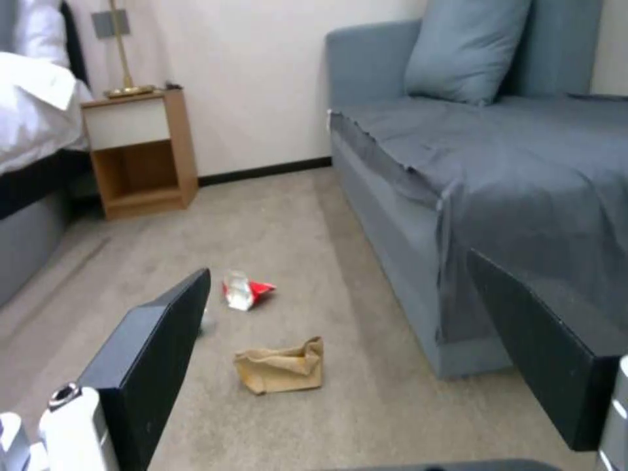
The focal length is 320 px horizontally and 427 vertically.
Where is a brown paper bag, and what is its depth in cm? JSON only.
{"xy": [281, 366], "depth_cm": 64.3}
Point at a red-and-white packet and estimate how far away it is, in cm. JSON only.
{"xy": [244, 291], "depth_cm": 89.4}
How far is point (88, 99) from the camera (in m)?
1.688
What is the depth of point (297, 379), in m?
0.645
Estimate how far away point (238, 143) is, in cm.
192.5
